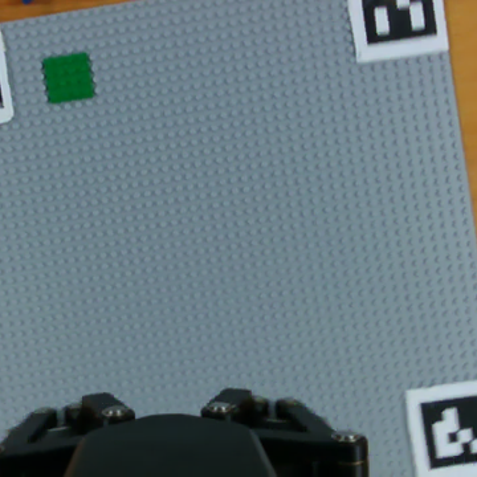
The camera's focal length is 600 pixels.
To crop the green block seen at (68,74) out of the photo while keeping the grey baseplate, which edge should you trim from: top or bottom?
top
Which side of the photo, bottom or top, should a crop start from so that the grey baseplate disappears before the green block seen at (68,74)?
bottom
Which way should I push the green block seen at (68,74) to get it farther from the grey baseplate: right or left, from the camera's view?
left
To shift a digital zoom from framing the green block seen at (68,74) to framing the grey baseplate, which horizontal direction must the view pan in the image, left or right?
right
